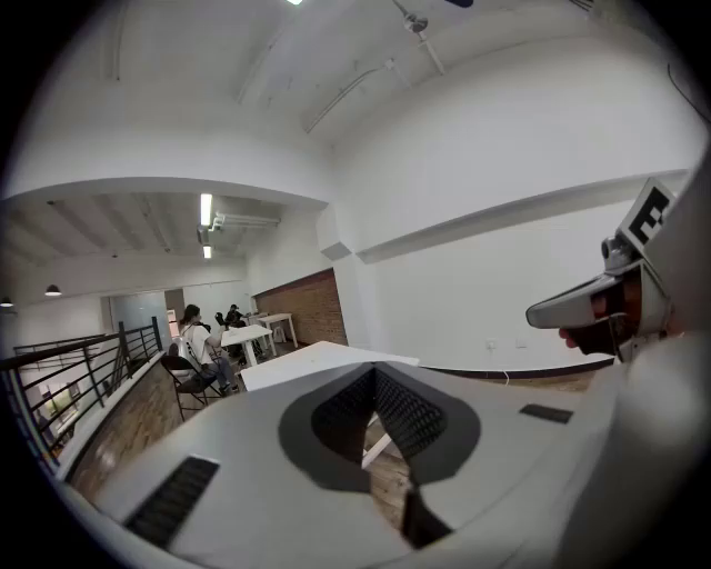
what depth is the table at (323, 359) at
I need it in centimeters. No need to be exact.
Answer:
80 cm
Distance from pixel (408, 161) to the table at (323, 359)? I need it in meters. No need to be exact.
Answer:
1.64 m
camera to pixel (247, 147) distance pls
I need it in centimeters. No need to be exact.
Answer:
106 cm
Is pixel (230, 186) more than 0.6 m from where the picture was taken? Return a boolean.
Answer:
True
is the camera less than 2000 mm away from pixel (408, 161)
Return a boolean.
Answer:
True
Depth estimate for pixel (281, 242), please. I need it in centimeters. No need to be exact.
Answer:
272 cm
